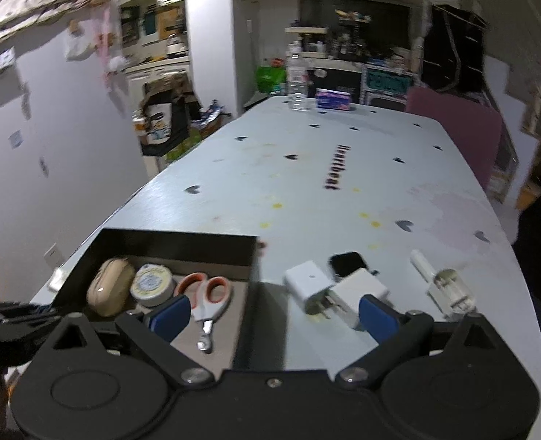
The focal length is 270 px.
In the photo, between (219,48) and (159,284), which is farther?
(219,48)

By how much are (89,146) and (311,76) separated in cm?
160.8

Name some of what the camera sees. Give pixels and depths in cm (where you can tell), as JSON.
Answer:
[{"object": "tissue pack", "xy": [333, 98], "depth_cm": 86.6}, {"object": "black open box", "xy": [176, 244], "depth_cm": 28.6}, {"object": "water bottle", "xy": [297, 80]}, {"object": "beige case", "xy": [110, 287], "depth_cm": 24.9}, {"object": "round tape measure", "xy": [151, 284], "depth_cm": 27.8}]

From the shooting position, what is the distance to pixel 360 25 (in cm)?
152.3

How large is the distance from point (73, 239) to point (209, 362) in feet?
3.800

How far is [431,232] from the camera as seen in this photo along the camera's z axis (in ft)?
1.203

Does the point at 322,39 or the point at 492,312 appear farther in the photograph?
the point at 322,39

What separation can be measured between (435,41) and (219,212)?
1852 mm

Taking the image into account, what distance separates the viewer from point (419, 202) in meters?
0.431

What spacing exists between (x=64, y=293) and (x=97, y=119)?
1.133 meters

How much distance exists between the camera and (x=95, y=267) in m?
0.266

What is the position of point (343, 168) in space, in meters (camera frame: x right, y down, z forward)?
(0.147, -0.104, 0.529)

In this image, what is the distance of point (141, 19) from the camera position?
224.7cm

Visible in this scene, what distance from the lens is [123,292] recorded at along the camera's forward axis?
0.868ft

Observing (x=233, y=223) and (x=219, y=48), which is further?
(x=219, y=48)

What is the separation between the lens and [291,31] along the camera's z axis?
1.722 m

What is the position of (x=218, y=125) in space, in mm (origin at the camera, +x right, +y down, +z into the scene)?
(-450, -823, 2244)

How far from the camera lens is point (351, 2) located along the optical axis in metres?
1.606
